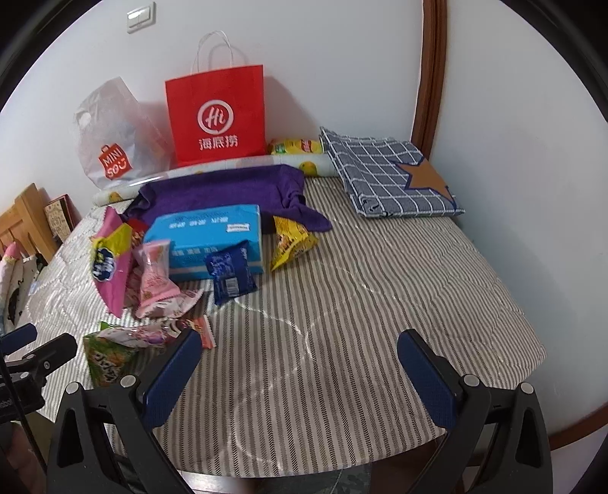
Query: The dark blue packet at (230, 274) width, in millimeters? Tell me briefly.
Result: The dark blue packet at (230, 274) is roughly 42 mm across.
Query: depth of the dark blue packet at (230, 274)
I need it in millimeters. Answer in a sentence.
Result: The estimated depth of the dark blue packet at (230, 274) from the camera is 242 mm.
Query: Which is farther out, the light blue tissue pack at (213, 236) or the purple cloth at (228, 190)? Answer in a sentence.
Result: Of the pair the light blue tissue pack at (213, 236) and the purple cloth at (228, 190), the one farther out is the purple cloth.
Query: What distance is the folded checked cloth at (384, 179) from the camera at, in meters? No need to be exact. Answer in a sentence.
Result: In this image, the depth of the folded checked cloth at (384, 179) is roughly 0.45 m.
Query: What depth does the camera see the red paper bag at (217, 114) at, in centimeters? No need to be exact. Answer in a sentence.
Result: The distance from the camera to the red paper bag at (217, 114) is 42 cm.
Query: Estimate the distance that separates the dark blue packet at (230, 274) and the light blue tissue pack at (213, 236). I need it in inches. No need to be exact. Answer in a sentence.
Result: The distance from the dark blue packet at (230, 274) to the light blue tissue pack at (213, 236) is 2 in.
